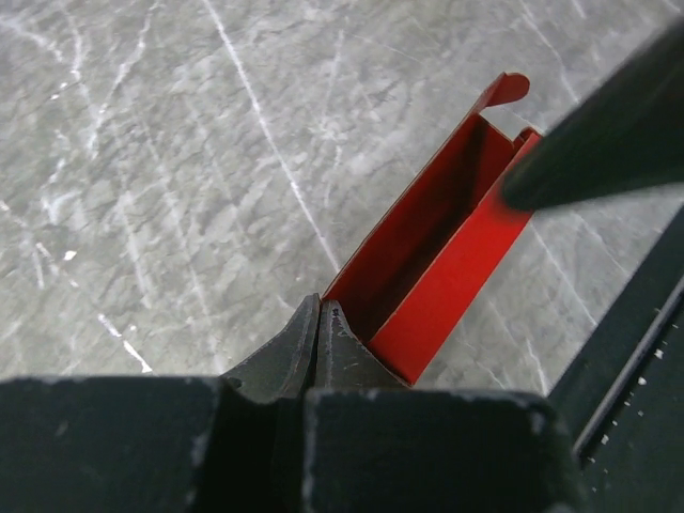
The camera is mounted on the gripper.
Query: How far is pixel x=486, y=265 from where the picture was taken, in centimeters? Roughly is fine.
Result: 17
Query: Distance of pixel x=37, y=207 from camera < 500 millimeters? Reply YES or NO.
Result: YES
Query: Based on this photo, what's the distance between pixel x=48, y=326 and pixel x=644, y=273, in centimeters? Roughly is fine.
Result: 36
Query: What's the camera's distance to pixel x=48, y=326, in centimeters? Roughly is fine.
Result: 23
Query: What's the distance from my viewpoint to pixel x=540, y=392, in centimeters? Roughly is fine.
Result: 23
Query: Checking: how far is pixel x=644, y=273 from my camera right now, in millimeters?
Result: 258
